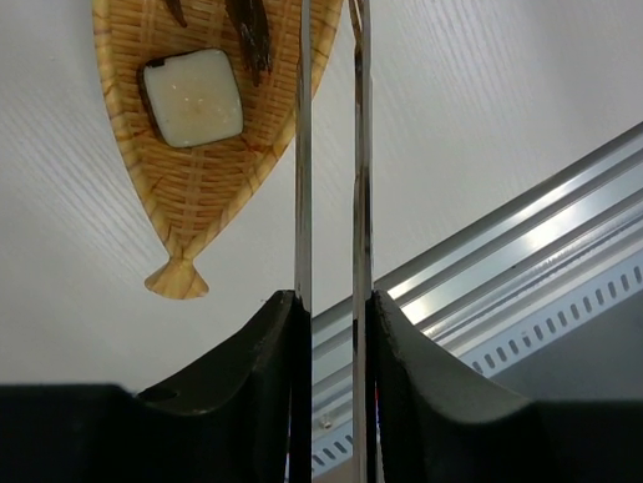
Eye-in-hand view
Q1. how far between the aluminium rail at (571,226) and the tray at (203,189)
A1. 259 mm.

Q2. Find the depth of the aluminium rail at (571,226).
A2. 347 mm.

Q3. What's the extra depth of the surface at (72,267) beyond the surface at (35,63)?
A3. 55 mm.

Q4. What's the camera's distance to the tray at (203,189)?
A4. 261 mm.

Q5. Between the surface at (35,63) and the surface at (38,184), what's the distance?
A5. 66 mm.

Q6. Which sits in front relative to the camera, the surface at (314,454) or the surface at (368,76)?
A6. The surface at (368,76).

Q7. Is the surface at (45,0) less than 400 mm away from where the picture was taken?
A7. Yes.

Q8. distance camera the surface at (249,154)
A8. 255 mm.

